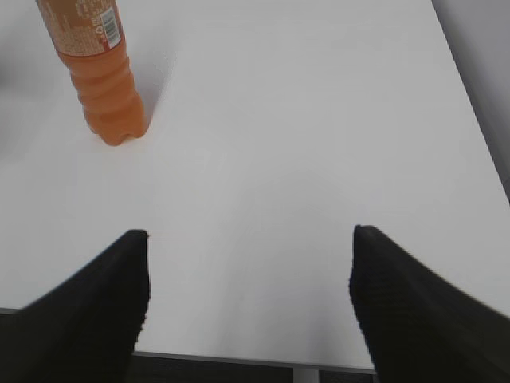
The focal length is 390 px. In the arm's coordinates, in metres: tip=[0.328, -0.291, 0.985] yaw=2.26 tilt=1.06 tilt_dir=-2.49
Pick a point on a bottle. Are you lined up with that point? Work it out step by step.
Bottle: pixel (85, 31)
Spot straight below the gripper: (230, 379)
Gap right in the picture ≈ -0.122 m
Gap up in the picture ≈ 0.229 m
Picture right, in the arm's axes = (cos(yaw), sin(yaw)) = (cos(2.26), sin(2.26)) = (-0.636, 0.772)
Picture up, in the arm's axes = (-sin(yaw), cos(yaw)) = (-0.772, -0.636)
Move = gap right · picture right + gap up · picture up = -0.122 · (-0.636, 0.772) + 0.229 · (-0.772, -0.636) = (-0.099, -0.240) m
Goal = tip + move = (0.328, -0.291) + (-0.099, -0.240) = (0.229, -0.531) m
Distance to move = √((-0.099)² + (-0.240)²) = 0.260 m
Lined up (within 0.02 m)? 0.260 ≥ 0.02, so no
